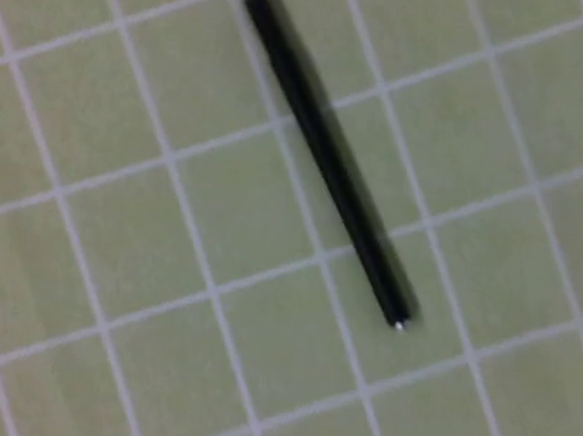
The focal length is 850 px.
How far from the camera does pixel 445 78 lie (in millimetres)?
286

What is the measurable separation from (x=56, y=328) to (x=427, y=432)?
0.414ft

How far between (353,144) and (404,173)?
0.02 m

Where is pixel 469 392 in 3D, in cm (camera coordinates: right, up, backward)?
(5.9, -5.8, -27.9)

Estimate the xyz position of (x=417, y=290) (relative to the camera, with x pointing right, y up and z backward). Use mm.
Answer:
(42, -24, -282)

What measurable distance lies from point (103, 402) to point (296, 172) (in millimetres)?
98

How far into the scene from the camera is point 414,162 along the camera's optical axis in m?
0.28

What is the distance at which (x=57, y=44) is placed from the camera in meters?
0.28

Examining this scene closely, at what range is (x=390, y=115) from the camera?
28.5 centimetres

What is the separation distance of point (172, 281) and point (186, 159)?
4.0 centimetres

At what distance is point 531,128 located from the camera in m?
0.29

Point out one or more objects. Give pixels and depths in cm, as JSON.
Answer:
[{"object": "pen", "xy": [324, 159], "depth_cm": 28.2}]

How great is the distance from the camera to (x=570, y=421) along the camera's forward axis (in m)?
0.28

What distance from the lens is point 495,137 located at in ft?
0.94

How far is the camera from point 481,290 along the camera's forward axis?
282 millimetres
